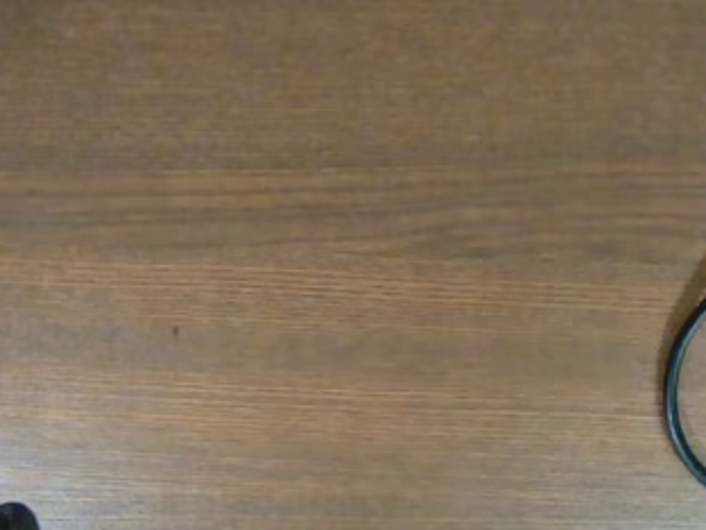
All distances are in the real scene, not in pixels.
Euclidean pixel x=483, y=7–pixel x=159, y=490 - 24.0 cm.
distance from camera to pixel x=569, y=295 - 29.8 cm.
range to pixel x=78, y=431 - 31.4 cm.
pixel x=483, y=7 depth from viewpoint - 30.0 cm.
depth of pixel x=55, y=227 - 31.3 cm.
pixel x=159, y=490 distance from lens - 31.1 cm.
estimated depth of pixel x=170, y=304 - 31.0 cm.
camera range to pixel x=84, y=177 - 31.2 cm.
